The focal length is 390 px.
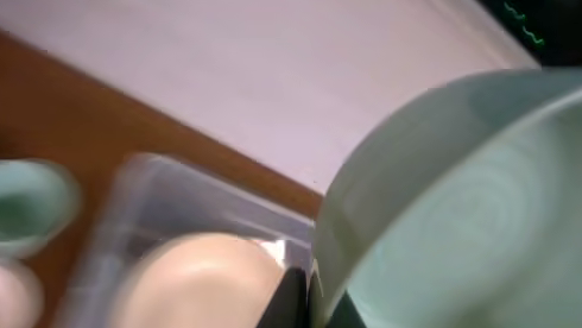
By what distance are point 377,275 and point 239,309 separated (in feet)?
1.26

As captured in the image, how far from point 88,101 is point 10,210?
0.18m

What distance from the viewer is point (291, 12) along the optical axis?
0.45m

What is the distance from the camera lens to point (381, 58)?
1.605 ft

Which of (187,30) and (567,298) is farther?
(187,30)

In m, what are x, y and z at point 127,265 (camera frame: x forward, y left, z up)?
(0.439, 0.179, -0.112)

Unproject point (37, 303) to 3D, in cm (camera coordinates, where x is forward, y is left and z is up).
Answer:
(38.4, 24.1, -13.3)

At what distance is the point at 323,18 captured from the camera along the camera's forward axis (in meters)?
0.45

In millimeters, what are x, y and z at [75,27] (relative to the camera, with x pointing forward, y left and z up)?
(478, 262, 166)

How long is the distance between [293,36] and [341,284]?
43.7 centimetres

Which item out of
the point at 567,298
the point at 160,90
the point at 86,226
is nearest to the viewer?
the point at 567,298

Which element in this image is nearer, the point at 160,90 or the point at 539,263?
the point at 539,263

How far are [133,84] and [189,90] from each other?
0.249ft

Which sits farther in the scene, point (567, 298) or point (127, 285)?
point (127, 285)

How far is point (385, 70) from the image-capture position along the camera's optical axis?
502mm

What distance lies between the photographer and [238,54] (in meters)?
0.49

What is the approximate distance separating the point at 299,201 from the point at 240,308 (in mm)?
245

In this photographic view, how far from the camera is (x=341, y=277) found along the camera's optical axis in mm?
73

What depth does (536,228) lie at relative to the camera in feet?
0.35

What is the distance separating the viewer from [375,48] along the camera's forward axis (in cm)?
47.7

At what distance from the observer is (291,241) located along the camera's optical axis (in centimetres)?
48.0

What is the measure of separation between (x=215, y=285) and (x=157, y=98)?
0.904 ft

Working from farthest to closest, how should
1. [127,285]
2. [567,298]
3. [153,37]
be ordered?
[153,37]
[127,285]
[567,298]
